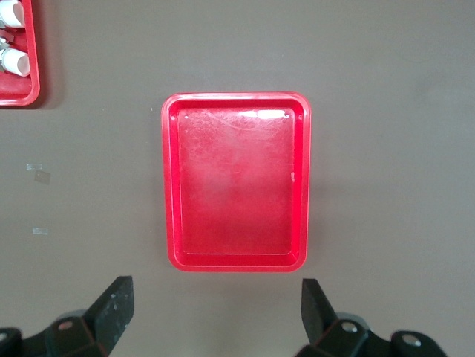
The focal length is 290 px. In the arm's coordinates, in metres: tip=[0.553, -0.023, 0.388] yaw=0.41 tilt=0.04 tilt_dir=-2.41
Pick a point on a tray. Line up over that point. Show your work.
Tray: pixel (236, 148)
Where the gripper would land: (239, 184)
Gap right in the image ~ -0.005 m
Gap up in the image ~ 0.070 m
Image right, in the arm's axes = (cos(yaw), sin(yaw)) = (cos(0.41), sin(0.41)) = (0.917, 0.399)
Image up, in the arm's axes = (-sin(yaw), cos(yaw)) = (-0.399, 0.917)
Move = gap right * image right + gap up * image up = -0.005 * (0.917, 0.399) + 0.070 * (-0.399, 0.917) = (-0.033, 0.062) m
Target = tip + move = (0.553, -0.023) + (-0.033, 0.062) = (0.520, 0.039) m
Length of the move = sqrt((-0.033)**2 + 0.062**2) = 0.070 m
Already lined up (within 0.02 m)? 0.070 >= 0.02, so no
